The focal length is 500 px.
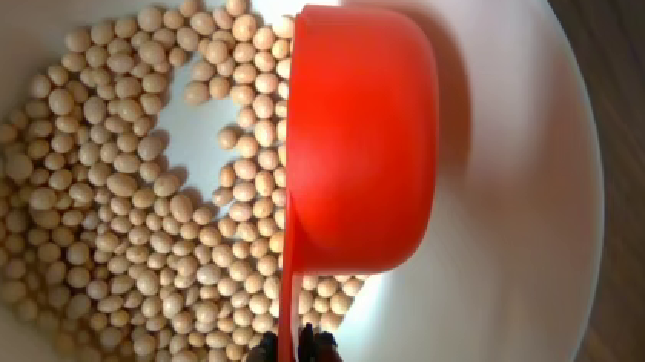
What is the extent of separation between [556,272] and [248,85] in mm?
107

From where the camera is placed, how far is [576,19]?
0.677 feet

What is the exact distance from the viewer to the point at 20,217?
0.159m

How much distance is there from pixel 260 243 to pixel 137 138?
55 millimetres

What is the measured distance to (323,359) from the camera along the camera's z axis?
0.077 metres

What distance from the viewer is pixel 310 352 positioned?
80mm

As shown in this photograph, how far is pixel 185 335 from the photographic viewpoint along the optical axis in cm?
17.2

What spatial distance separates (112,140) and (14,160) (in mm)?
32

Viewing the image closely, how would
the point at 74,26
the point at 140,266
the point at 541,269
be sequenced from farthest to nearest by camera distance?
the point at 140,266 → the point at 74,26 → the point at 541,269

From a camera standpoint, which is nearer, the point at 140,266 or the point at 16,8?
the point at 16,8

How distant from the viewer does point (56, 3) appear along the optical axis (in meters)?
0.139

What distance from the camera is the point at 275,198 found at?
174 mm

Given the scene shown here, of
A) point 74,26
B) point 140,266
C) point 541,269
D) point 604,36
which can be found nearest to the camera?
point 541,269

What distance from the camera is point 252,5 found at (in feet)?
0.517

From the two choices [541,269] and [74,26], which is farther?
[74,26]

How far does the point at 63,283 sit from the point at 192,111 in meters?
0.075

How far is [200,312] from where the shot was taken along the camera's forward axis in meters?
0.171

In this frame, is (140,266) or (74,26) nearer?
(74,26)

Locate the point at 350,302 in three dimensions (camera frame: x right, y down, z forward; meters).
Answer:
(0.010, 0.043, 0.174)

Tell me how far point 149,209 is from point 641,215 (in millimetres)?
204

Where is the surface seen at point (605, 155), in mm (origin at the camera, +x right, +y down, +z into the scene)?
(117, -10, 218)

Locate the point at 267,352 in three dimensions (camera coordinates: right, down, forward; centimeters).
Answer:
(-1.0, 3.1, 8.8)

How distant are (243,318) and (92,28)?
109 mm
